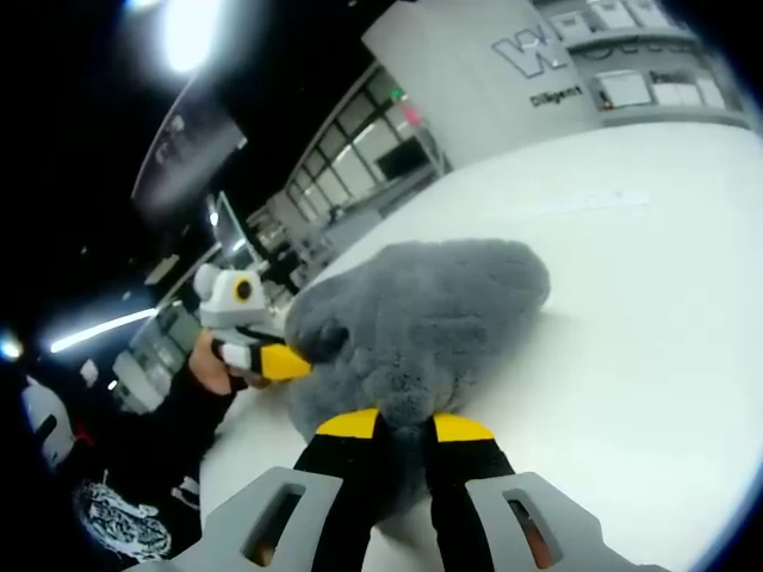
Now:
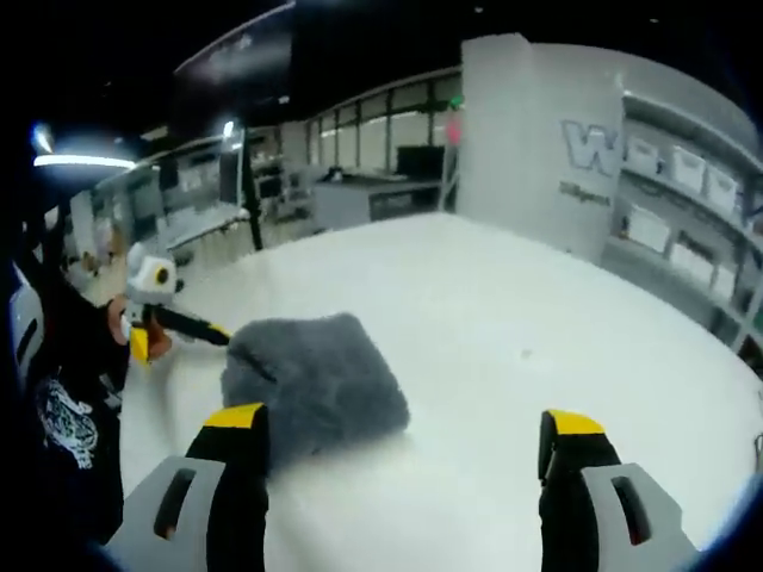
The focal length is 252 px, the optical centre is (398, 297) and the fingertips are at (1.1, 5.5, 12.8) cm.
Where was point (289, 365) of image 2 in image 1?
[378, 312]
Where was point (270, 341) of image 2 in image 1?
[344, 302]
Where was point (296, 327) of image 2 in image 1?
[360, 271]
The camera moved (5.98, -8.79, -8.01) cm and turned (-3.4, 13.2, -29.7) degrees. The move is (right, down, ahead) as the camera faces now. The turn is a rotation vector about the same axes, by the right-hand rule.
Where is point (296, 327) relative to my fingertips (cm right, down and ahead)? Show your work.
Match in image 1: (360, 271)
Lens distortion: small
With the camera's turn undone = (360, 271) rotated by (3.4, -13.2, 29.7) degrees = (323, 223)
Disparity in y = 223 - 327 = -104 px
Pixels from centre = 223 - 297 = -74 px
Depth = (focal length * move down - pixels from centre * move ahead) / disparity = (252 * (-8.79) - (-74) * (-8.01)) / (-104) = (-2215.08 - 592.74) / (-104) = -2807.82 / (-104) = 27.0 cm
Right of the camera ≈ -11.7 cm
Down from the camera ≈ 3.4 cm
From the fingertips = (right, down, depth) - fingertips = (-11.7, 3.4, 27.0) - (1.1, 5.5, 12.8) = (-12.8, -2.1, 14.2) cm
Would the fingertips close on that exact spot? no
